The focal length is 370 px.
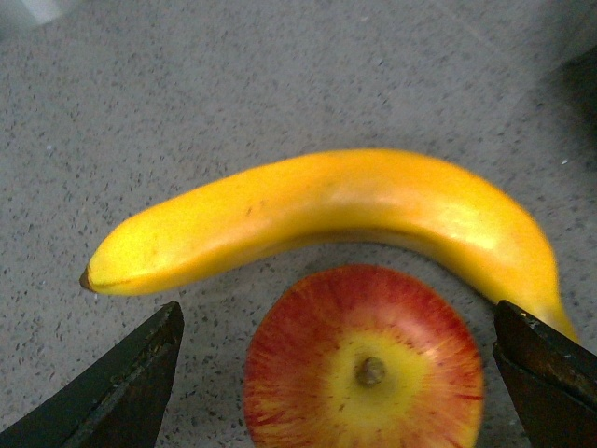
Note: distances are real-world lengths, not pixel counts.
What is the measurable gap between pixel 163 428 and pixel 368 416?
0.096 metres

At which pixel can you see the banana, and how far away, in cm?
[326,210], 13.9 cm

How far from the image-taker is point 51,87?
22.1 centimetres

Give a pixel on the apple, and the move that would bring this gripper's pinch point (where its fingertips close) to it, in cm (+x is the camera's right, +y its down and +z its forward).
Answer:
(364, 374), offset (0.7, 1.5, -1.0)

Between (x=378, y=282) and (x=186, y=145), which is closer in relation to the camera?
(x=378, y=282)

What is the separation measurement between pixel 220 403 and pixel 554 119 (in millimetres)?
208

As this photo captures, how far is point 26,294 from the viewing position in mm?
169

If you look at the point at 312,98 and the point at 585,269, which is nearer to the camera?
the point at 585,269

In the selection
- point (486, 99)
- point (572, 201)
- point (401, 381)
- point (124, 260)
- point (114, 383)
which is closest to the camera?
point (114, 383)

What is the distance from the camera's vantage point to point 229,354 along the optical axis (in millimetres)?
154

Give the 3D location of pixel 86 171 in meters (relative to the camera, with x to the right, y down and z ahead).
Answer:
(-0.112, -0.031, 0.195)

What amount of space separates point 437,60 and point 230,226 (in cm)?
15.6

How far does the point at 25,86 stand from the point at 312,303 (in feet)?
0.770

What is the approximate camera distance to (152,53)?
22.7 centimetres

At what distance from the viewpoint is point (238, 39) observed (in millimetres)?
227

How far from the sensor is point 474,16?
22.1cm

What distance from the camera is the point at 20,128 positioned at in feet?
0.688

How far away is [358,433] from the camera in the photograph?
0.087 m

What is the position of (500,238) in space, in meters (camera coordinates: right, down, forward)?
(0.072, 0.003, 0.132)
